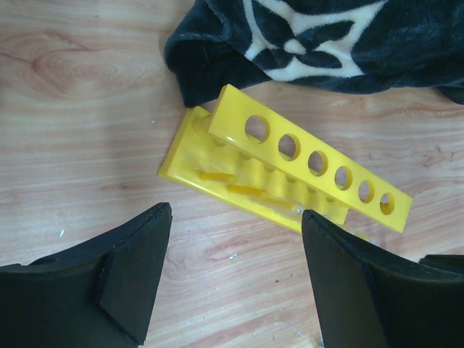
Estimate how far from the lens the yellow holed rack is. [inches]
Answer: 11.6 inches
